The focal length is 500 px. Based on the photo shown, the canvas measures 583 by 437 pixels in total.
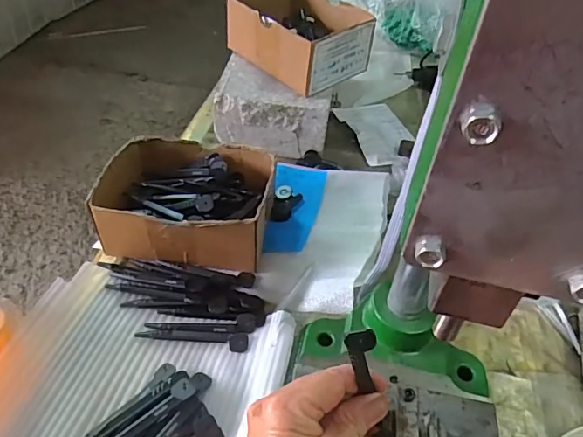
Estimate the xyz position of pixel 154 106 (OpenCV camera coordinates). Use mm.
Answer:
(-449, -366, 1627)

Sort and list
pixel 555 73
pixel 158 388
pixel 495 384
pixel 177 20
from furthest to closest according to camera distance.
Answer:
1. pixel 177 20
2. pixel 495 384
3. pixel 158 388
4. pixel 555 73

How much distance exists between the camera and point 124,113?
1.59 m

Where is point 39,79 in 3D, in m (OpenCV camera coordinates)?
(-0.840, -0.462, 1.662)

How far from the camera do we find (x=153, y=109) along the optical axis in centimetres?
161.5

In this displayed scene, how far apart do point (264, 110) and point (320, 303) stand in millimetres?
253

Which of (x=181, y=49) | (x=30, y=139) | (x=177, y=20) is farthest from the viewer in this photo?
(x=177, y=20)

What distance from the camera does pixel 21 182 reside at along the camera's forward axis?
1.32 m

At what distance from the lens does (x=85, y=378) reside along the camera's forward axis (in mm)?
406

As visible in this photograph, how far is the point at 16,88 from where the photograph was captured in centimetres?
160.2

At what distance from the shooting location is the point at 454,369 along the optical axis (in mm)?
409

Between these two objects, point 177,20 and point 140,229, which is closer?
point 140,229

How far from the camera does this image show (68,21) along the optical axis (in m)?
2.04

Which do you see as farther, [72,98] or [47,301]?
[72,98]

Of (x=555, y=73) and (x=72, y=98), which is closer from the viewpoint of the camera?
(x=555, y=73)

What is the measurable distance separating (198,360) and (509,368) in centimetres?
27.7

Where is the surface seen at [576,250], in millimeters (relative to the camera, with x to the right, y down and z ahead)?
(98, 11, 172)

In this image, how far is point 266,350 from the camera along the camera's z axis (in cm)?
42.4

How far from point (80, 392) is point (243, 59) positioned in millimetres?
444

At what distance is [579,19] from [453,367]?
0.34m

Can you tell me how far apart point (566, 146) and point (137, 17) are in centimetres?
228.5

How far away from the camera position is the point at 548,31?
12.8 cm

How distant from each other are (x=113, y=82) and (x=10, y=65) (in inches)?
14.27
